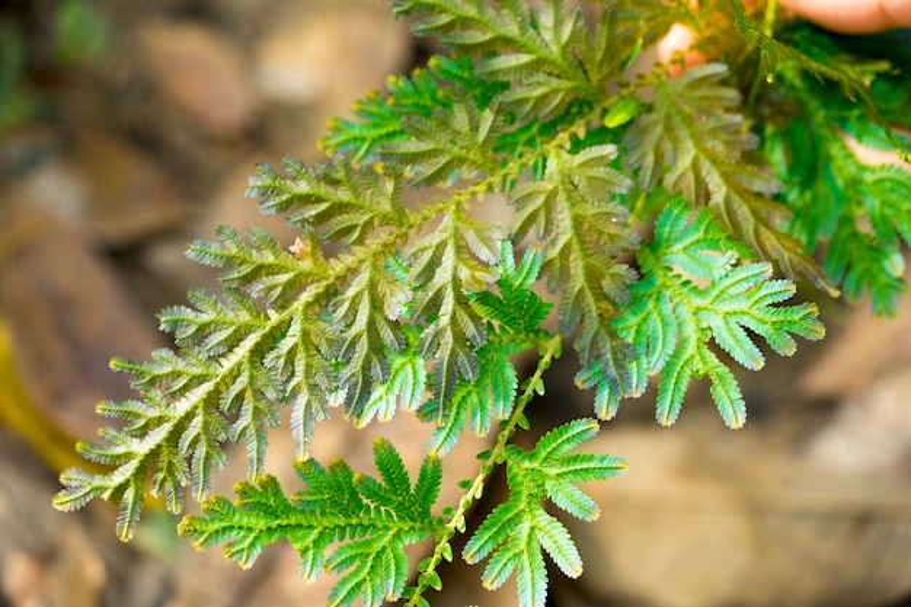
Roughly how long would you say the green fern leaf at (x=713, y=163) is? Answer in a sentence.
Physically, the green fern leaf at (x=713, y=163) is about 1.9 in in length.

Roughly how long would you say the fern frond at (x=584, y=254) is? Answer in a sentence.
Physically, the fern frond at (x=584, y=254) is about 1.7 in in length.

What's the minimum gripper opening that fits around the green fern leaf at (x=713, y=163)? Answer in a sentence.
A grasp on the green fern leaf at (x=713, y=163) requires a jaw opening of about 0.8 in.

What is the direct line distance between the green fern leaf at (x=713, y=163) and the fern frond at (x=584, y=254)? Answer in a sentence.
The vector from the green fern leaf at (x=713, y=163) to the fern frond at (x=584, y=254) has a length of 1.2 in.

Estimate the camera's range to the green fern leaf at (x=713, y=163). Answer in a sentence.
The photo places the green fern leaf at (x=713, y=163) at a depth of 9.0 in.

I want to know how far the fern frond at (x=584, y=254) is from the camera. Answer in a sentence.
From where the picture was taken, the fern frond at (x=584, y=254) is about 8.6 in away.

